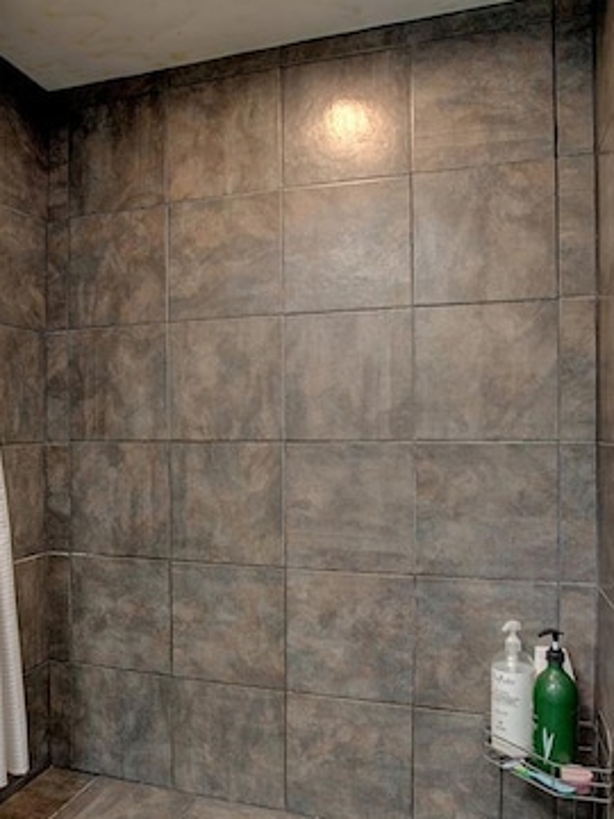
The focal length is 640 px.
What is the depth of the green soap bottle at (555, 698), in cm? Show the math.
Opposite edges: (555, 628), (555, 766)
True size ≈ 29.0 cm
Apparent size = 766 - 628 = 138 px
Distance from the camera = focal length × true size / apparent size = 640 × 29.0 / 138 = 134.5 cm
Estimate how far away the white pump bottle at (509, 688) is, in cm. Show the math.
Opposite edges: (513, 619), (512, 757)
True size ≈ 30.6 cm
Apparent size = √((513 - 512)² + (757 - 619)²) = 138 px
Distance from the camera = focal length × true size / apparent size = 640 × 30.6 / 138 = 141.9 cm
